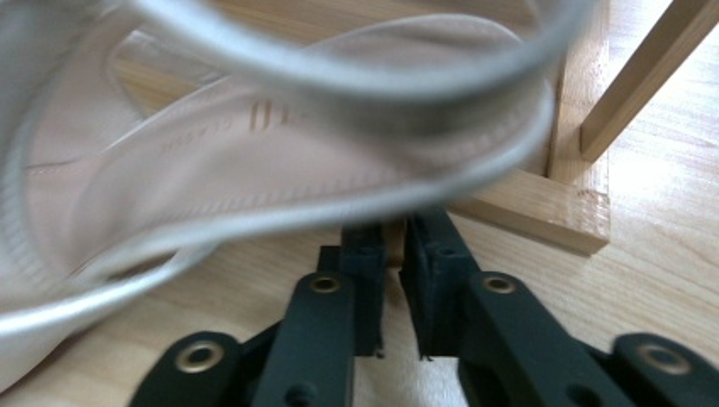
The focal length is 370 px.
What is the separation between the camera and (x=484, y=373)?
2.51 inches

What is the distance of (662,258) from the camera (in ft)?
0.40

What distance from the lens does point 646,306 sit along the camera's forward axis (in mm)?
113

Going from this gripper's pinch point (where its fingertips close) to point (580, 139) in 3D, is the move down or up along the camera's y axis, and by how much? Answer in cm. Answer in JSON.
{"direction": "up", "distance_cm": 3.1}

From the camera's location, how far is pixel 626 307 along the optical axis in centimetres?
11.3

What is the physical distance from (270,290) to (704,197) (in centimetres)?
16.2

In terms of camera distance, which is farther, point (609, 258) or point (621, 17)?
point (621, 17)

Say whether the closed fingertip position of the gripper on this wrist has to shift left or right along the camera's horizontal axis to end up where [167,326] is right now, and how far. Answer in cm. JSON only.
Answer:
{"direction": "left", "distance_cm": 6.4}

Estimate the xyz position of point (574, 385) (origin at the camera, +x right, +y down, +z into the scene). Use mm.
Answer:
(27, 23, 47)

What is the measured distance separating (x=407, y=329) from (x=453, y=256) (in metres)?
0.04

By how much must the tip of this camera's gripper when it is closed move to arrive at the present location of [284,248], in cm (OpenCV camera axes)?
(-3.3, 0.8, 0.7)

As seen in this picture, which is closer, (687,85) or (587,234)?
(587,234)

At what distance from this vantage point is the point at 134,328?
104 millimetres

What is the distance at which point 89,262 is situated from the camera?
92mm

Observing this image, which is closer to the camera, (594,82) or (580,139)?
(580,139)

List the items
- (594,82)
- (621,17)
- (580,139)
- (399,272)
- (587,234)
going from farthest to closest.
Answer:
(621,17)
(594,82)
(580,139)
(587,234)
(399,272)

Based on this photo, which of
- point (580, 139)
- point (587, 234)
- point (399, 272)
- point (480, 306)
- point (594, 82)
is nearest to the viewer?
point (480, 306)

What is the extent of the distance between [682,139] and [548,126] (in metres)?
0.06

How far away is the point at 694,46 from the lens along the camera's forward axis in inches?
3.82

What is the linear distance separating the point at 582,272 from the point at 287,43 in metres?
0.16

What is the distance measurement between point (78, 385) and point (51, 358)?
0.038 ft

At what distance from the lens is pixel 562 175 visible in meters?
0.13

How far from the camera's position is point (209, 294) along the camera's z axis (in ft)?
0.36

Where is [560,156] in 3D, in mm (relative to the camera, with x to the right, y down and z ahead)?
(75, -17, 136)

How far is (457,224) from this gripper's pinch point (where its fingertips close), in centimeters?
3.0

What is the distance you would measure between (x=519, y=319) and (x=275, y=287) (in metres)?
0.07

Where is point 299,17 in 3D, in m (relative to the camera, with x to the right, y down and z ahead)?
(-0.032, -0.098, 0.195)
